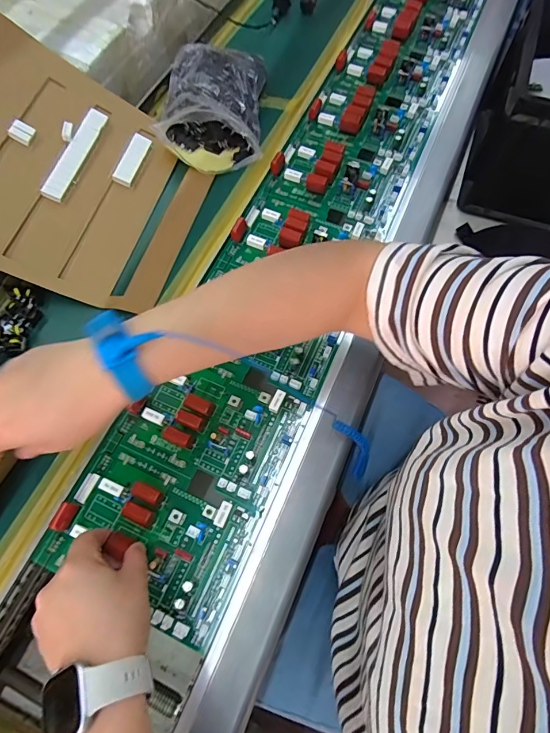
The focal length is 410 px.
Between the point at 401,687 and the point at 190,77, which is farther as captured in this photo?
the point at 190,77

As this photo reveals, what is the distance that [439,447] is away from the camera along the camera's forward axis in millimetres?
304

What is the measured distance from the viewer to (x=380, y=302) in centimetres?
30.4

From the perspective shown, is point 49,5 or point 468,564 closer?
point 468,564

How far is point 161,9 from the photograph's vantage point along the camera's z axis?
61.0 centimetres

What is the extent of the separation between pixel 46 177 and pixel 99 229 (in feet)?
0.272

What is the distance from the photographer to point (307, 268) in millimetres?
320

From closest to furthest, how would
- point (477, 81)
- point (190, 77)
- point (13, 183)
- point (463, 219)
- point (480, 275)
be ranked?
1. point (480, 275)
2. point (13, 183)
3. point (190, 77)
4. point (477, 81)
5. point (463, 219)

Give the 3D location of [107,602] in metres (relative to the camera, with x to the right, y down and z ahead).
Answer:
(-0.112, 0.159, 0.275)

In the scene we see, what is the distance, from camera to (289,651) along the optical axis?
46.1cm

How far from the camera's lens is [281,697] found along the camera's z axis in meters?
0.453

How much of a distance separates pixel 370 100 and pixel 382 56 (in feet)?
0.367

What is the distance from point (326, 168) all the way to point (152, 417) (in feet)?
1.227

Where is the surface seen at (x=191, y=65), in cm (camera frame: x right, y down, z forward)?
(-10.9, -39.3, 53.5)

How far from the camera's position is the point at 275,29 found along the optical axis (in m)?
0.654

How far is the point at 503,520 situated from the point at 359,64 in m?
0.678

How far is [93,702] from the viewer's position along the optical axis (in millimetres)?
230

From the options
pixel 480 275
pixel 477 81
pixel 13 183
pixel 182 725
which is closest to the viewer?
pixel 480 275

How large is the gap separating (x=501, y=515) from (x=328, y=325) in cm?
17.9

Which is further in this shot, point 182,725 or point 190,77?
point 190,77

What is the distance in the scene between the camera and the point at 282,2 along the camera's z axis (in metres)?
0.665

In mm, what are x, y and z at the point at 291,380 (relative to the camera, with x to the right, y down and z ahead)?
(18, 15, 430)

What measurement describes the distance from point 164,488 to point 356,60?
2.210 ft
